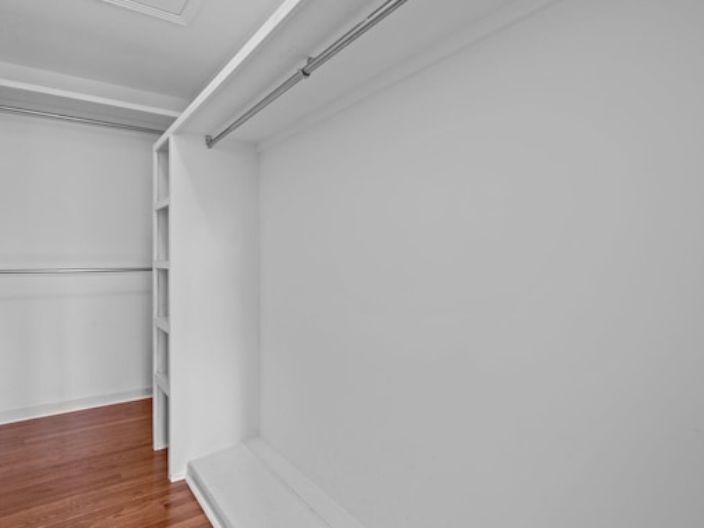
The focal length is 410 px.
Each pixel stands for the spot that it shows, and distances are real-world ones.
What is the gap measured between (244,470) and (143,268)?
1.74 m

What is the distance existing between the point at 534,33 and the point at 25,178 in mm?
3390

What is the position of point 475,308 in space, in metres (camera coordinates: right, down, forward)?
(0.38, 0.14, 1.32)

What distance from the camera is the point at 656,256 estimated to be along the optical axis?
3.10 feet

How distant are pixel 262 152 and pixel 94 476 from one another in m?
2.09

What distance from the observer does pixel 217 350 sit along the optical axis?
94.1 inches

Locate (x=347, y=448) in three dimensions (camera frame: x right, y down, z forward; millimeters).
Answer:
(-23, 828, 1846)

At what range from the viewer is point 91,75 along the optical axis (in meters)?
2.99

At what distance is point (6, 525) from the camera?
1756mm

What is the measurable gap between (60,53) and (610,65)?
124 inches

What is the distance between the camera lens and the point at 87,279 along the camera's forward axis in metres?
3.19

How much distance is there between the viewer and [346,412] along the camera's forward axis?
1850 mm

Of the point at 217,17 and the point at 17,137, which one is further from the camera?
the point at 17,137

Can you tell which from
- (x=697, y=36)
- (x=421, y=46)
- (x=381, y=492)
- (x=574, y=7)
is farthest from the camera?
(x=381, y=492)

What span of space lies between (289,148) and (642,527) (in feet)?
6.66

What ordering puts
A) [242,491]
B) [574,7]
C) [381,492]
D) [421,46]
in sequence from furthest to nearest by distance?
1. [242,491]
2. [381,492]
3. [421,46]
4. [574,7]

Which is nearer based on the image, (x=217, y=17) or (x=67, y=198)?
(x=217, y=17)

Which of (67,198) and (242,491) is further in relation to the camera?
(67,198)

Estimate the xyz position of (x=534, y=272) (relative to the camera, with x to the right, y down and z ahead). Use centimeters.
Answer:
(49, 3, 117)

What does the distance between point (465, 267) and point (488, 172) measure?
0.30 meters

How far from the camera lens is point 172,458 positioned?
2211 millimetres

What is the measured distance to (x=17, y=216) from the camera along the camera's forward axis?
288cm

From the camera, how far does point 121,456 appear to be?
2416 millimetres
